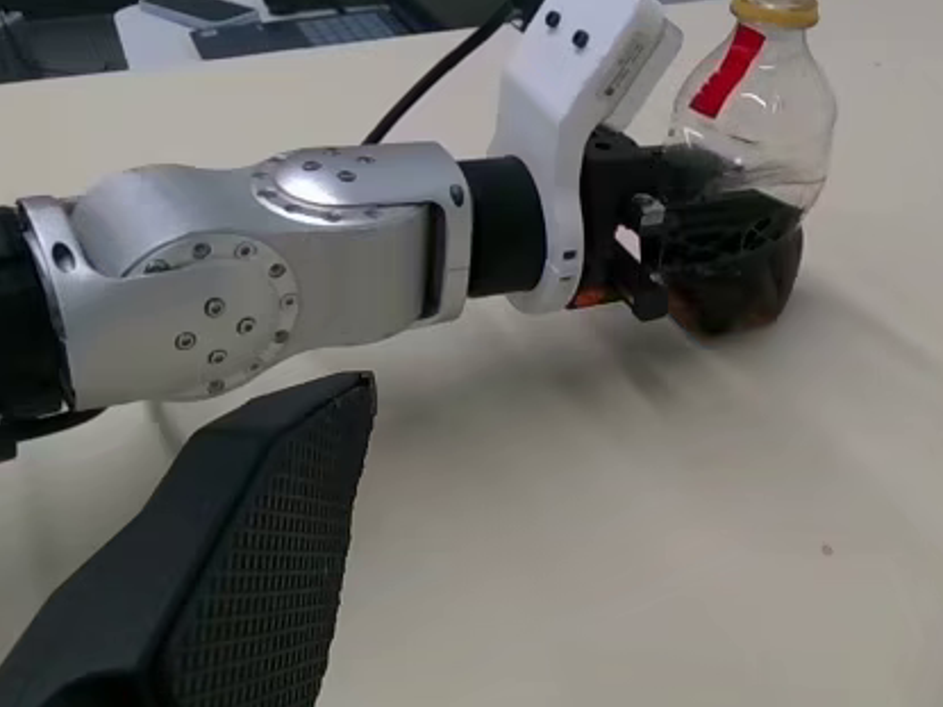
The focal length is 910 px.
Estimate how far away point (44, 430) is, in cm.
25.1
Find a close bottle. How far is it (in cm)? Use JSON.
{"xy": [748, 144], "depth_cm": 34.3}
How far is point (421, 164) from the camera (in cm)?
29.1
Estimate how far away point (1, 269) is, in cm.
23.3
